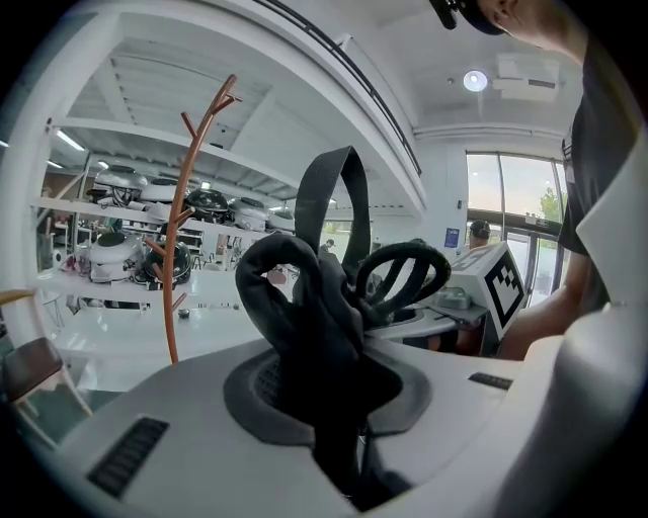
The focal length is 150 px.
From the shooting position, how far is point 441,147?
323.2cm

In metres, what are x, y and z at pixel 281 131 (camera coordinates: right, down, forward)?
(-0.600, -1.775, 1.732)

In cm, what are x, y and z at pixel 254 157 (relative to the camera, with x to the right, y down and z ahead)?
(-129.6, -186.0, 237.7)

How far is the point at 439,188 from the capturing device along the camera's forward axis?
3389 mm

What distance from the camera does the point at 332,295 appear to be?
0.081 metres

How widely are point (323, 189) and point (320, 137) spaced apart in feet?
7.488

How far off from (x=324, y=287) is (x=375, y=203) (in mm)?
4774

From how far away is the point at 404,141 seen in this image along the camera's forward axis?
2664mm

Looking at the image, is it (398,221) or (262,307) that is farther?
(398,221)

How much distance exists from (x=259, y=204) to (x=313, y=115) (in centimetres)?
123.6

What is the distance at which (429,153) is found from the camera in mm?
3453

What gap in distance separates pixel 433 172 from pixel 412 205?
1.709 metres

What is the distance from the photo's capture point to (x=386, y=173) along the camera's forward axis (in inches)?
81.99

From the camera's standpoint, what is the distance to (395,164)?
2018 millimetres

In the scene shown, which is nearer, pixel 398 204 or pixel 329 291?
pixel 329 291

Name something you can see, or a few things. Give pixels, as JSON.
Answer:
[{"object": "coat rack", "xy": [169, 272]}]

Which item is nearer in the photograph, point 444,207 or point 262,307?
point 262,307

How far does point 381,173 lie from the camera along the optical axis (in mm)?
2130
